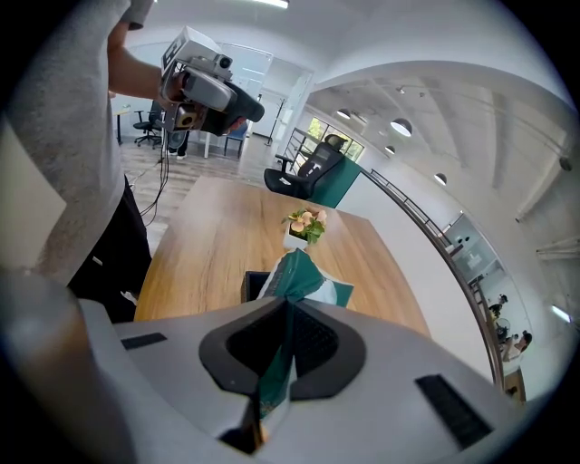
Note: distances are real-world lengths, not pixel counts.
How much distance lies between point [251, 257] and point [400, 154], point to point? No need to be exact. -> 7605 millimeters
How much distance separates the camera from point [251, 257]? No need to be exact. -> 350 millimeters
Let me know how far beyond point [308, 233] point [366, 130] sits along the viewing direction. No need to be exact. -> 4042 millimeters
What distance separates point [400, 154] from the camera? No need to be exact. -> 4784 millimeters
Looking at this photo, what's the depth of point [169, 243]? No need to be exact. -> 273 millimeters
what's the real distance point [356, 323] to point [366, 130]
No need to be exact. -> 6679 millimeters
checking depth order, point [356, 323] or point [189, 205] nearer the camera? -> Point [356, 323]
